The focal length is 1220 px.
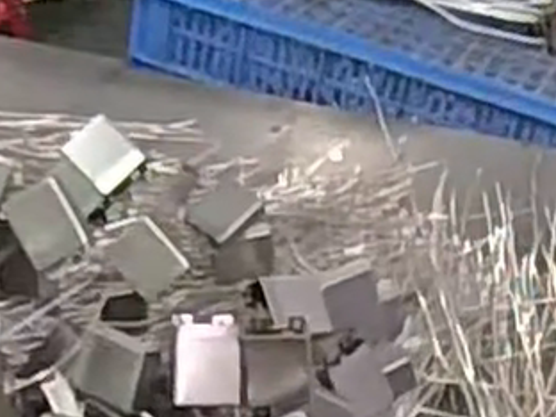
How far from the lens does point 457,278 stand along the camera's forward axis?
0.96 m

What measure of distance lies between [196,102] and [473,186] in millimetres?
373

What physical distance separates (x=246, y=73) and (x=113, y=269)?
0.87 m

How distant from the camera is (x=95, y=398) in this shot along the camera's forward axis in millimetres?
487

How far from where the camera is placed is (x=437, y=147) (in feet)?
3.86

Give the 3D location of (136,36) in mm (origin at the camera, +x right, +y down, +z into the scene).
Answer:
(-162, -197, 1422)

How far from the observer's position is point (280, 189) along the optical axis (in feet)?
3.55

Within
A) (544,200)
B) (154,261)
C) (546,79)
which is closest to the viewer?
(154,261)

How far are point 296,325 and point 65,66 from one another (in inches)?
34.04

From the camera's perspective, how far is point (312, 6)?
54.86 inches

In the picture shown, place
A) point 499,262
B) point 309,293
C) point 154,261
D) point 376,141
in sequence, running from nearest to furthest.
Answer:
point 309,293, point 154,261, point 499,262, point 376,141

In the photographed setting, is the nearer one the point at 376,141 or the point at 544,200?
the point at 544,200

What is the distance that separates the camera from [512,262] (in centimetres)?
98.6

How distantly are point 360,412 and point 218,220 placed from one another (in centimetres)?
13.3

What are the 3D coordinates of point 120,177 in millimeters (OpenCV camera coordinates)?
(-69, -14, 544)

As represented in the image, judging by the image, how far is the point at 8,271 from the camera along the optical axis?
1.765 feet

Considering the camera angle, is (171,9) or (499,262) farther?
(171,9)

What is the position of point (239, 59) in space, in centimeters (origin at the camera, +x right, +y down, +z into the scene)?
(-4.3, -16.8, 138.6)

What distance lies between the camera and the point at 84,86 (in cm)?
129.3

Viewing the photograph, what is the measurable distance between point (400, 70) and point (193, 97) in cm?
22.2

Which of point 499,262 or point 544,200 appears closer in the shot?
point 499,262

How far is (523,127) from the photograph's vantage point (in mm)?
1298

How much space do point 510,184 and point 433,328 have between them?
362 millimetres
